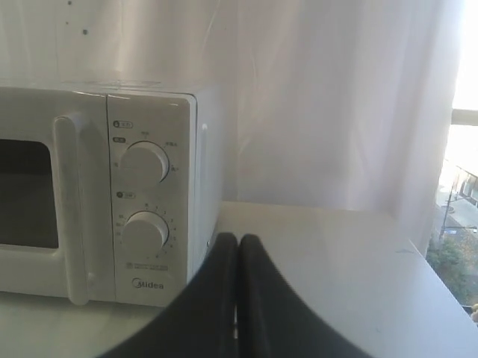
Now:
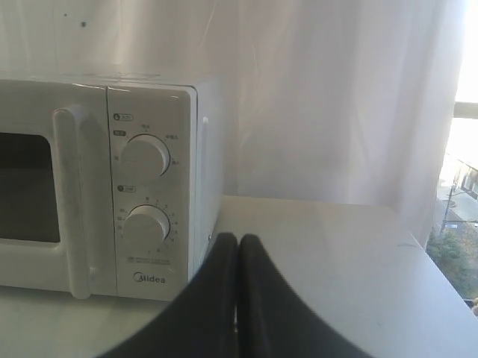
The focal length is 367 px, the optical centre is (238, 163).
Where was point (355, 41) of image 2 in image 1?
[353, 48]
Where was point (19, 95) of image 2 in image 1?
[20, 102]
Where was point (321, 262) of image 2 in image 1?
[320, 268]
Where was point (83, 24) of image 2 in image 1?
[84, 31]
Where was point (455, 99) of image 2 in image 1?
[453, 106]
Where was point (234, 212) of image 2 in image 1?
[234, 218]
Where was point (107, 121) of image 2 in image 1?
[106, 129]
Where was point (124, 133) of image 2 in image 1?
[124, 140]
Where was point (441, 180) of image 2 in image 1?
[440, 186]
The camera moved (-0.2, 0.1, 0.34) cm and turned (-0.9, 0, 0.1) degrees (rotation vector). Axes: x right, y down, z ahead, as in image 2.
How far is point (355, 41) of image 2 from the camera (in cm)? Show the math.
In image 1: (353, 48)
Lens distortion: small
Without the rotation = (353, 48) rotated by (0.9, 0, -0.1) degrees = (353, 41)
Shift in x = 353 − 355 = -2 px, too small to triangulate
Estimated depth ≈ 69.9 cm
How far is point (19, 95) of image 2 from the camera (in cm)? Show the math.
In image 1: (20, 102)
Lens distortion: small
Without the rotation = (20, 102) rotated by (0.9, 0, -0.1) degrees = (19, 96)
Shift in y = 96 − 95 = 1 px, too small to triangulate
Estimated depth ≈ 35.4 cm
